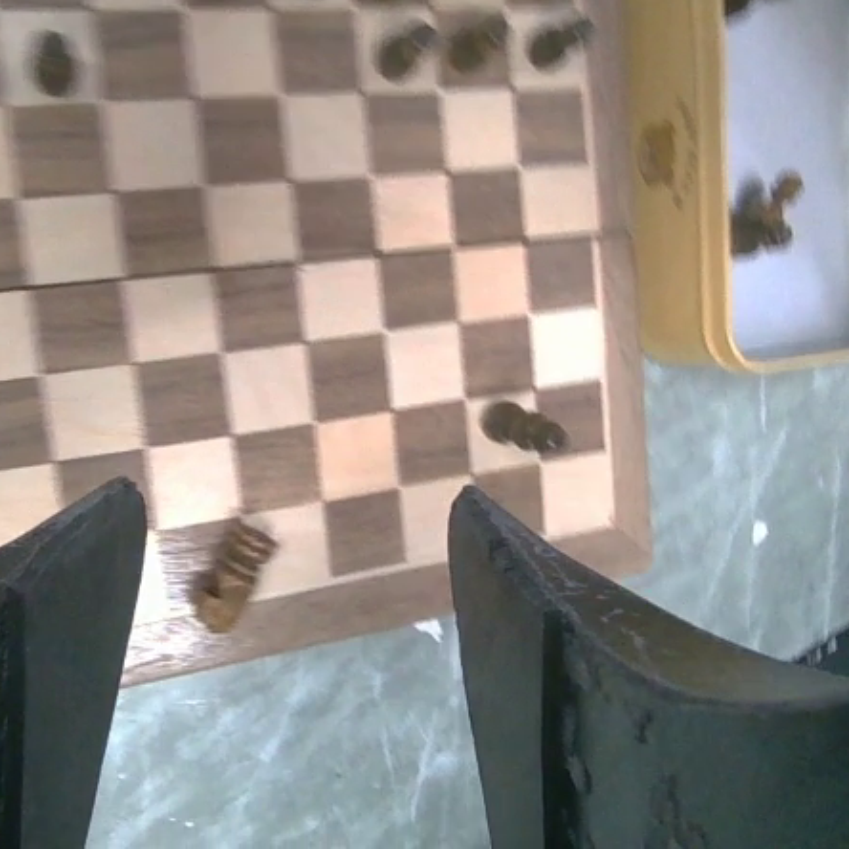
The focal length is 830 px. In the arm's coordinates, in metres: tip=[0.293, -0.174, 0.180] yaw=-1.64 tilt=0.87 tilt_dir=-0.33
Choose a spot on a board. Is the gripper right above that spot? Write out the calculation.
Board: at (215, 270)
Spot straight below the gripper: (189, 421)
Offset right in the image ~ 0.009 m
Offset up in the image ~ 0.054 m
Image right, in the arm's axes = (cos(yaw), sin(yaw)) = (cos(-1.64), sin(-1.64)) = (-0.069, -0.998)
Image up, in the arm's axes = (-sin(yaw), cos(yaw)) = (0.998, -0.069)
Move = offset right * image right + offset up * image up = 0.009 * (-0.069, -0.998) + 0.054 * (0.998, -0.069) = (0.053, -0.013) m
Goal = tip + move = (0.293, -0.174) + (0.053, -0.013) = (0.346, -0.187) m
Distance to move = sqrt(0.053**2 + (-0.013)**2) = 0.055 m
Lined up (within 0.02 m)? 0.055 >= 0.02, so no
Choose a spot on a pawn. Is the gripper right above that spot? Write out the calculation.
Pawn: at (513, 427)
Spot straight below the gripper: (189, 421)
Offset right in the image ~ 0.121 m
Offset up in the image ~ -0.003 m
Image right, in the arm's axes = (cos(yaw), sin(yaw)) = (cos(-1.64), sin(-1.64)) = (-0.069, -0.998)
Image up, in the arm's axes = (-sin(yaw), cos(yaw)) = (0.998, -0.069)
Move = offset right * image right + offset up * image up = 0.121 * (-0.069, -0.998) + (-0.003) * (0.998, -0.069) = (-0.011, -0.121) m
Goal = tip + move = (0.293, -0.174) + (-0.011, -0.121) = (0.282, -0.295) m
Distance to move = sqrt((-0.011)**2 + (-0.121)**2) = 0.121 m
Lined up (within 0.02 m)? 0.121 >= 0.02, so no
